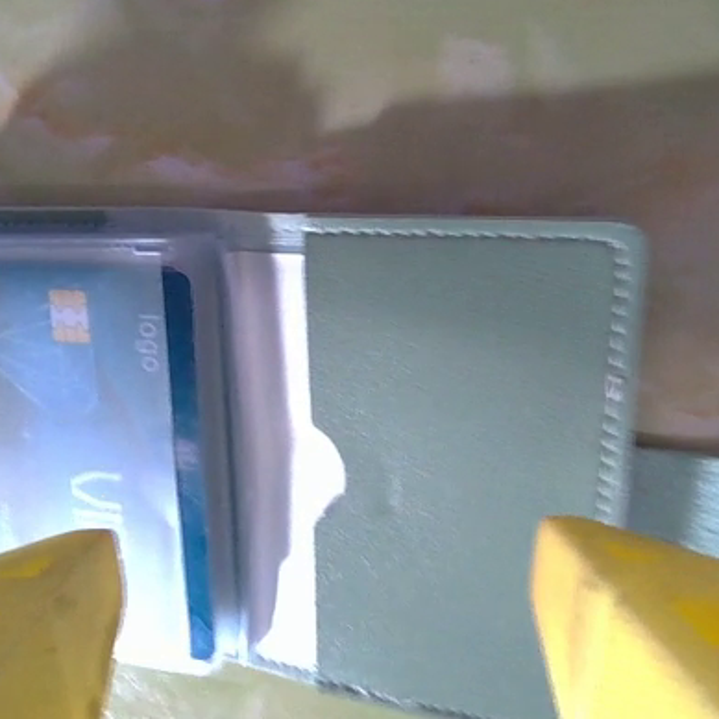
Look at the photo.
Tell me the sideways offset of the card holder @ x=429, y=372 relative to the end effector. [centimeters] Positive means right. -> 2.0
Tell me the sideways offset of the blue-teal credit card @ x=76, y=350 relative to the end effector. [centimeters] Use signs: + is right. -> -5.0
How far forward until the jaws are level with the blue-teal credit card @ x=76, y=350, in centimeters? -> 5.8
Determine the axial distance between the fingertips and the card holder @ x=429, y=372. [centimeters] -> 4.7
